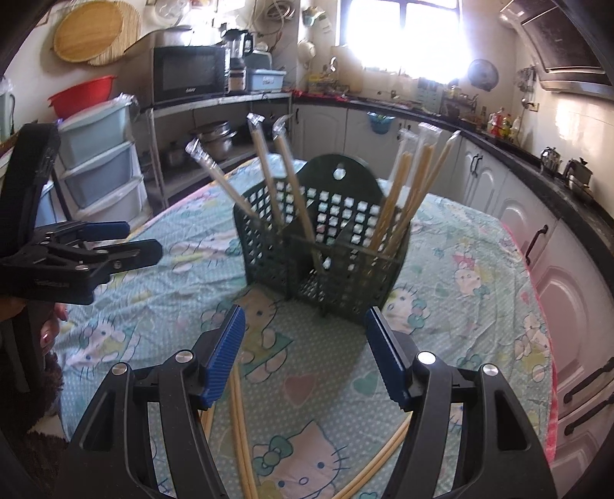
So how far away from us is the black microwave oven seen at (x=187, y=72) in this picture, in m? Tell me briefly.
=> Around 0.68 m.
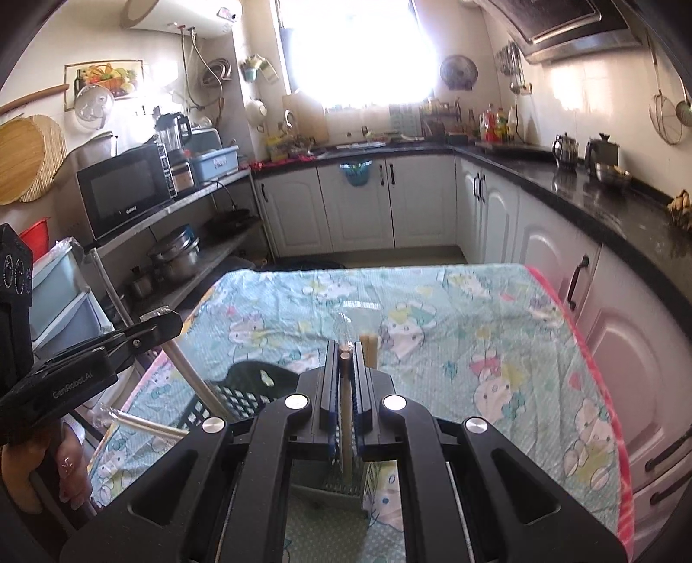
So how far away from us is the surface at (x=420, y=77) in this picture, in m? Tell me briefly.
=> Around 1.50 m.
